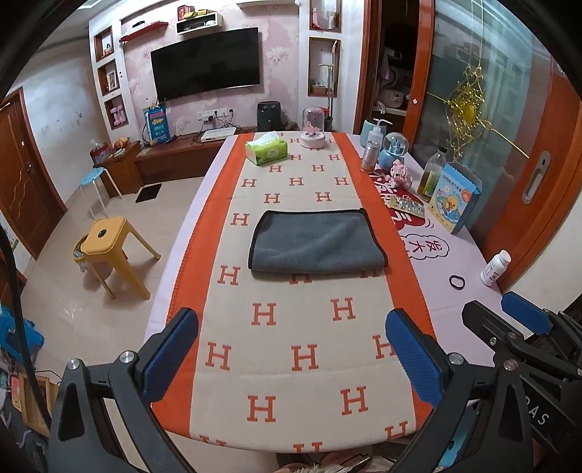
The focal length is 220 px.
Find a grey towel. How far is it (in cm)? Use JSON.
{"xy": [334, 242], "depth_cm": 49.8}
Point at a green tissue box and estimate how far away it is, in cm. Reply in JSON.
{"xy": [269, 148], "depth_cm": 75.0}
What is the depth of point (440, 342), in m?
0.346
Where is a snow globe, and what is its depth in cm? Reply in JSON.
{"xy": [312, 138], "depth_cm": 84.5}
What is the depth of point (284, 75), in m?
1.693
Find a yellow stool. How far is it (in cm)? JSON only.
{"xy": [108, 234], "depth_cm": 97.4}
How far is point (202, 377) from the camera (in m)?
0.317
